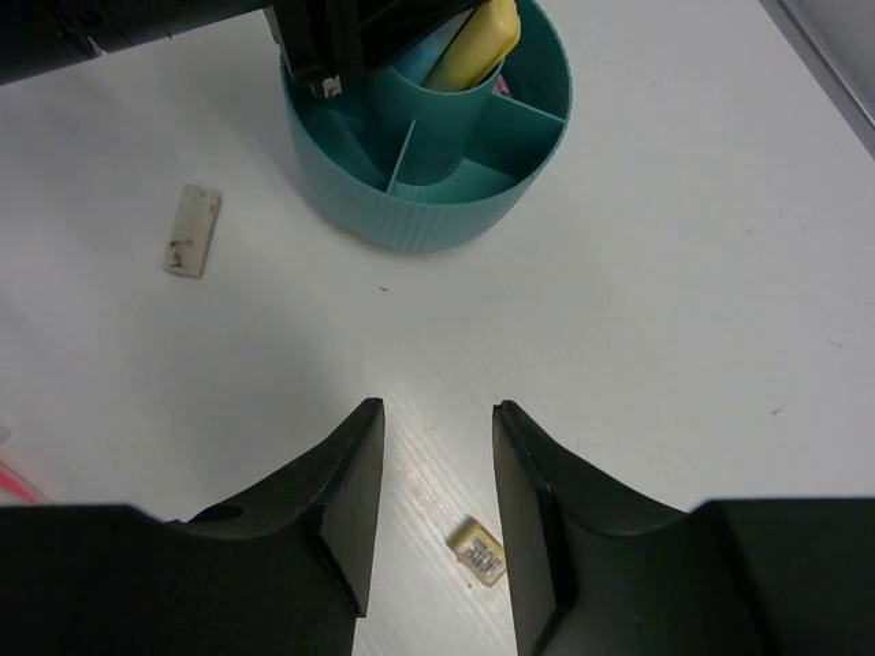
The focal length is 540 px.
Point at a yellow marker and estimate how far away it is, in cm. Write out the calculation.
Position in the image: (479, 38)
Edges: (458, 34), (498, 64)
Size in pixels = sqrt((498 - 458)^2 + (64 - 34)^2) = 50 px
True size ≈ 2.2 cm
Depth = focal length * true size / size in pixels = 540 * 2.2 / 50 = 23.8 cm
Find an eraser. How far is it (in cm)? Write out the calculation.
Position in the image: (477, 554)
Edges: (466, 566), (493, 537)
Size in pixels = sqrt((493 - 466)^2 + (566 - 537)^2) = 40 px
True size ≈ 2.3 cm
Depth = focal length * true size / size in pixels = 540 * 2.3 / 40 = 31.1 cm
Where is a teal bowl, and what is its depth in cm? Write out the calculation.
Position in the image: (438, 220)
Edges: (302, 170), (570, 102)
Size in pixels = sqrt((570 - 302)^2 + (170 - 102)^2) = 276 px
True size ≈ 14.8 cm
Depth = focal length * true size / size in pixels = 540 * 14.8 / 276 = 29.0 cm
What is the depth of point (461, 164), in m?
0.334
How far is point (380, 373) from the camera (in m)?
0.328
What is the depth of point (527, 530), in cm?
9.4
